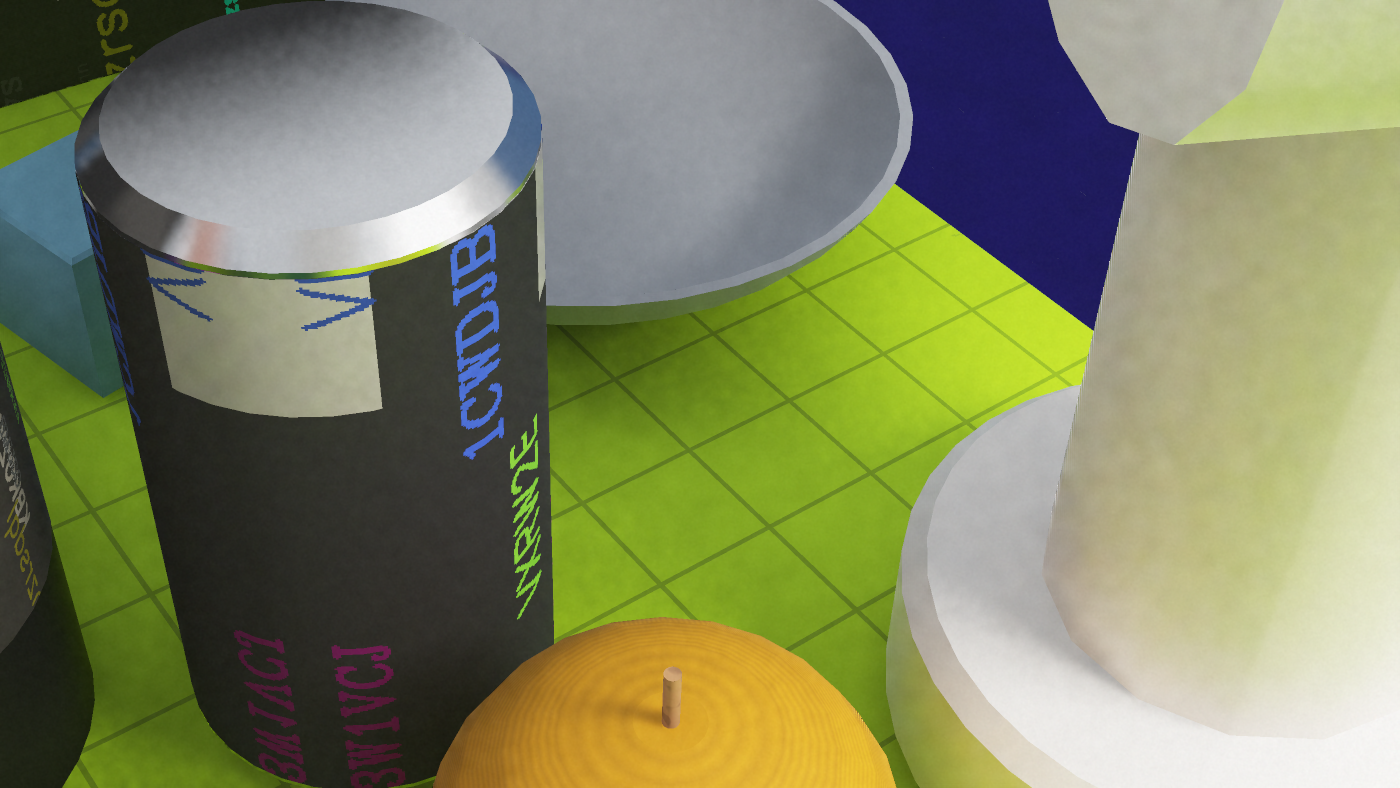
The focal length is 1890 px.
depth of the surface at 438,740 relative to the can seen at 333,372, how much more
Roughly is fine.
0.06m
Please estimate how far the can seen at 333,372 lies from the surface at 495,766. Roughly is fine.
0.06m
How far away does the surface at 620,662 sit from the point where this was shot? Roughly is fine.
0.27m
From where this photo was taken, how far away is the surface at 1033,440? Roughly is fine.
0.35m
